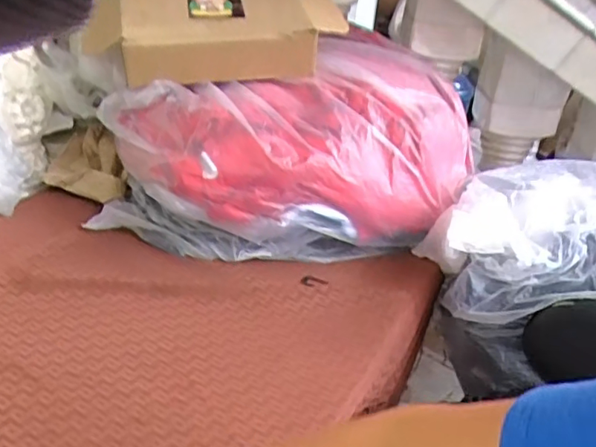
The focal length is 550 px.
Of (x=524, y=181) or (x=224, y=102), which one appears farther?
(x=524, y=181)

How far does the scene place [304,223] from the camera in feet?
2.413

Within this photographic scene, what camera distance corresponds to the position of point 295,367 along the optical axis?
0.647 meters

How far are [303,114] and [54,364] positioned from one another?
0.438 meters

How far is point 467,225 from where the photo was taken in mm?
705

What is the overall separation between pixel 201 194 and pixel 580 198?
1.764 ft

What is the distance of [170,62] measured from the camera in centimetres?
78.0

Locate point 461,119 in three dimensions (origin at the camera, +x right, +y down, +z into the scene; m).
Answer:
(0.268, -0.171, 0.903)

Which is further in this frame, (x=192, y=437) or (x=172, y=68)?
(x=172, y=68)

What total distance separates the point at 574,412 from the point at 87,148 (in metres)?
0.858

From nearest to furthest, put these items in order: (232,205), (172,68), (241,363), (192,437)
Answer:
1. (192,437)
2. (241,363)
3. (232,205)
4. (172,68)

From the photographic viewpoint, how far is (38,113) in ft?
2.878

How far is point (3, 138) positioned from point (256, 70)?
376 millimetres

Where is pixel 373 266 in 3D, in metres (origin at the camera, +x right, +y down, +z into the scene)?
(0.111, 0.063, 0.808)

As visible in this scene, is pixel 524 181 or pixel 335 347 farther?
pixel 524 181

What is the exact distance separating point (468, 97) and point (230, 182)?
1.561 metres

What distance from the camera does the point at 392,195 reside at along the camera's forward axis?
0.770 metres

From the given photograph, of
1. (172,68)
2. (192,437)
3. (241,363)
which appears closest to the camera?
(192,437)

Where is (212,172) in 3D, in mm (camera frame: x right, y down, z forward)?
(-109, -65, 698)

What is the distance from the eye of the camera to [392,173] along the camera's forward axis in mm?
770

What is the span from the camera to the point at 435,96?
861mm

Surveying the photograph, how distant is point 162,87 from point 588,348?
0.652m

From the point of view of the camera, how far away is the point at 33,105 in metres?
0.875
